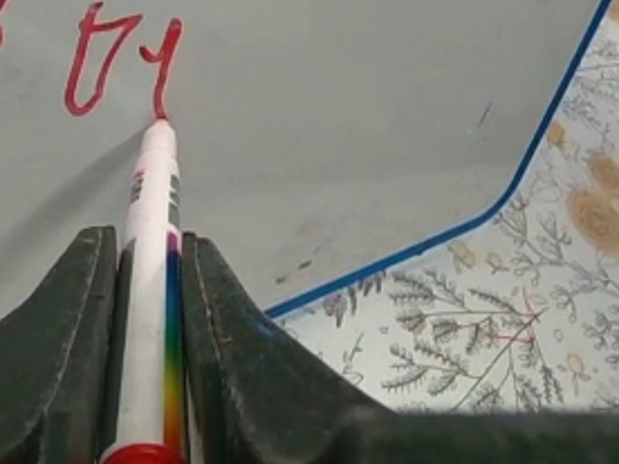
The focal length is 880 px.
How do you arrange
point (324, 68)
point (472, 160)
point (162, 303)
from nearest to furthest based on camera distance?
point (162, 303) → point (324, 68) → point (472, 160)

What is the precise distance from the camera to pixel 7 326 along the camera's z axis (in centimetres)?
9.6

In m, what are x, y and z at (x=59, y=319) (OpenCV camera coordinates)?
(-0.029, 0.010, 0.099)

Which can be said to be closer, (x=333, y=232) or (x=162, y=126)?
(x=162, y=126)

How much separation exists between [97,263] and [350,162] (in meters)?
0.17

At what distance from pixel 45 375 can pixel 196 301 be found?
0.093ft

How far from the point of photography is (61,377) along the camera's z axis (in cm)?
8.3

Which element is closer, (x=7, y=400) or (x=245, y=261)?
(x=7, y=400)

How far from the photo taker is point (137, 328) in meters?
0.12

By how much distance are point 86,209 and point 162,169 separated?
0.134 ft

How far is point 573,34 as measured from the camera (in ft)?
1.12

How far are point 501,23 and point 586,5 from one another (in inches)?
2.19

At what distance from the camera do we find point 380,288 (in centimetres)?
36.9

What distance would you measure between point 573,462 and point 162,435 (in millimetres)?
71

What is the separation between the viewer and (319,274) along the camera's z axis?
1.056 ft

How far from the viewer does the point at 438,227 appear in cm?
37.1

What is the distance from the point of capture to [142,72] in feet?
0.63

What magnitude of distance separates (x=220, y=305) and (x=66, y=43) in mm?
88

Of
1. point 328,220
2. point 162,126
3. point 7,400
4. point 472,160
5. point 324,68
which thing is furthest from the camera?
point 472,160

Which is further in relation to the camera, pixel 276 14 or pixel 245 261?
pixel 245 261

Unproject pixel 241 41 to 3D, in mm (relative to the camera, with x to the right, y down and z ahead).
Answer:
(-16, -46, 210)

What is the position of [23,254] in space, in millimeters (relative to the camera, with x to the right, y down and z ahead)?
(-67, 6, 201)

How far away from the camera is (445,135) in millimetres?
321
